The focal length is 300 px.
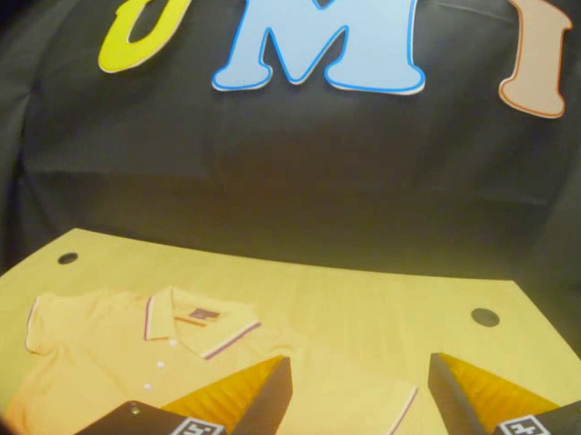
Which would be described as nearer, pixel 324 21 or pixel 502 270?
pixel 324 21

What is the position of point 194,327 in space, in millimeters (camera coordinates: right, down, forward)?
(-142, 166, 365)

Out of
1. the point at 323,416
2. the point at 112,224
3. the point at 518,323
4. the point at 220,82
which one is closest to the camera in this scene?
the point at 323,416

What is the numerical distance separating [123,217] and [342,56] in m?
0.568

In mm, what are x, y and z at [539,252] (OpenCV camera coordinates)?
(504, 73, 428)

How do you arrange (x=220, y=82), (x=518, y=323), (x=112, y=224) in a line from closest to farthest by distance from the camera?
(x=518, y=323)
(x=220, y=82)
(x=112, y=224)

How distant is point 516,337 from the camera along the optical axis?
11.89 inches

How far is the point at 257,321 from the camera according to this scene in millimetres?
388

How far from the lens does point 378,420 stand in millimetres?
214

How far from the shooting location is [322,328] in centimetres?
37.2

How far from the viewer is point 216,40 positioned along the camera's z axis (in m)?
0.426

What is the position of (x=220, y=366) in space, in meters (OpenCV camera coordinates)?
(-0.096, 0.196, 0.299)

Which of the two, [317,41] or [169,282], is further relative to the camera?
[169,282]

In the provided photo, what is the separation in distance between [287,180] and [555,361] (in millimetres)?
544

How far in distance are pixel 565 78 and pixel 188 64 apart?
68.7 centimetres

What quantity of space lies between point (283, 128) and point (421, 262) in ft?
1.220

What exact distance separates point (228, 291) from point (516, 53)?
2.175 ft

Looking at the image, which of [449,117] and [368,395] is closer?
[368,395]

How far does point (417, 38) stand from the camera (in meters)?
0.337

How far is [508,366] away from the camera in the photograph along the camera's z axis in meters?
0.250

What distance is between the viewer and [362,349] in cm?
32.4

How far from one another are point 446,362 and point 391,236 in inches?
15.68

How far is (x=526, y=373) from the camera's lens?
0.753 ft
